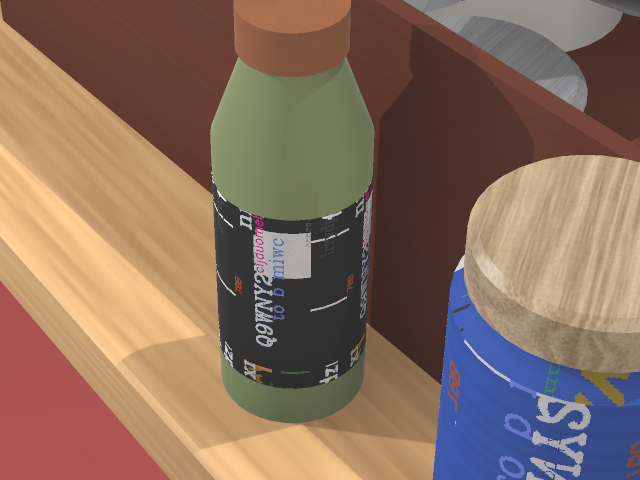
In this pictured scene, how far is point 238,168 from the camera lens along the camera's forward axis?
39.1 cm

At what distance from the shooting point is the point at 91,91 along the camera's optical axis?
0.577m

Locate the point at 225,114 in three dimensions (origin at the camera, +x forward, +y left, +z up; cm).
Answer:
(39.3, 2.5, 3.3)

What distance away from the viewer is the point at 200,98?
0.508 m

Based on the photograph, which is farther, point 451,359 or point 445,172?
point 445,172

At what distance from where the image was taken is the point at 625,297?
0.290m

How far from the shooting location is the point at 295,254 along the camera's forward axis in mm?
404

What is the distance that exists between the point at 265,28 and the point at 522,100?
6.7 centimetres

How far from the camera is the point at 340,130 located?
387mm

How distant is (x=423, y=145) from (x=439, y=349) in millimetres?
71

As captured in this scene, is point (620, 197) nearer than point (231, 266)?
Yes

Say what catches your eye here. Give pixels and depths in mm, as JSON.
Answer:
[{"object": "bottle", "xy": [292, 212], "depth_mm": 394}]

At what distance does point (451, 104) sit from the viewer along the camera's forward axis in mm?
397

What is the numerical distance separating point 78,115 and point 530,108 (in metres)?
0.244

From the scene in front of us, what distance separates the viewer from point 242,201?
0.397 m

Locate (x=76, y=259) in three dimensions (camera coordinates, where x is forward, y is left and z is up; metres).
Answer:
(0.503, 0.083, -0.007)

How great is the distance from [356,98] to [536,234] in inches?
4.02

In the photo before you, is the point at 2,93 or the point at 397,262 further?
the point at 2,93
